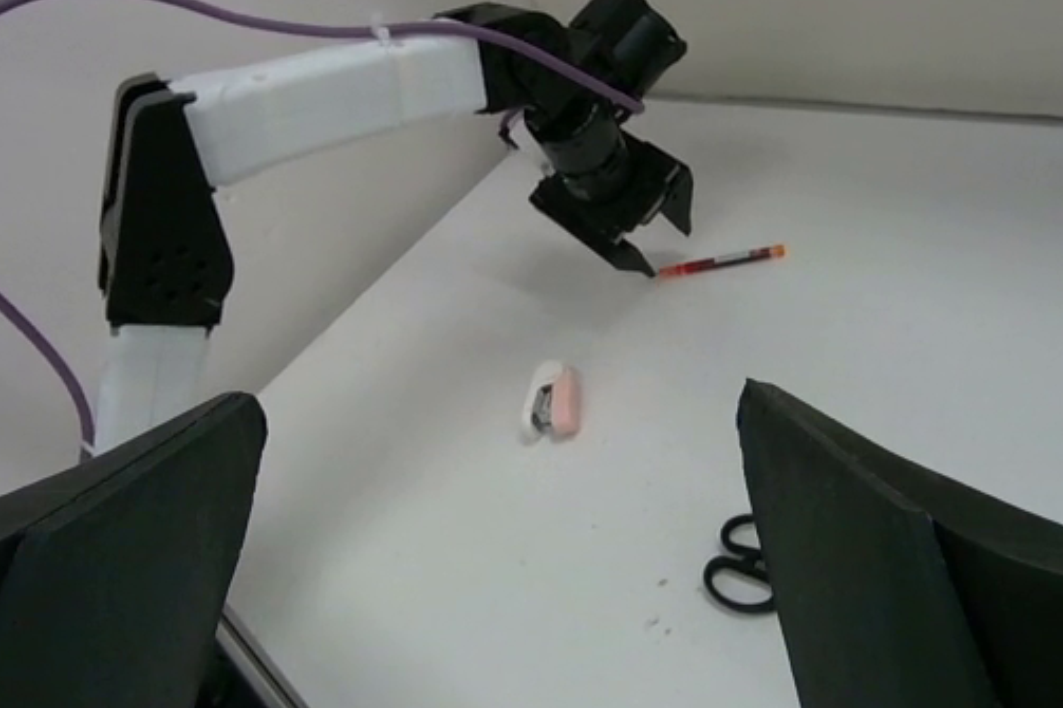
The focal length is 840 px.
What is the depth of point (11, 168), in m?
0.747
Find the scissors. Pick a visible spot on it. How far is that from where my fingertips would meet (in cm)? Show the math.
Where the fingertips would meet: pixel (498, 405), depth ≈ 14.9 cm
Scissors: pixel (742, 561), depth ≈ 51.4 cm
Forward = object depth - fingertip depth = 51.4 - 14.9 = 36.5 cm
Right of the fingertips ≈ 13.8 cm
Down from the fingertips ≈ 14.4 cm
Distance = √(forward² + right² + down²) = √(36.5² + 13.8² + 14.4²) = 41.6 cm
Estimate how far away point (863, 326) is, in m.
0.611
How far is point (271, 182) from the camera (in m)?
0.904
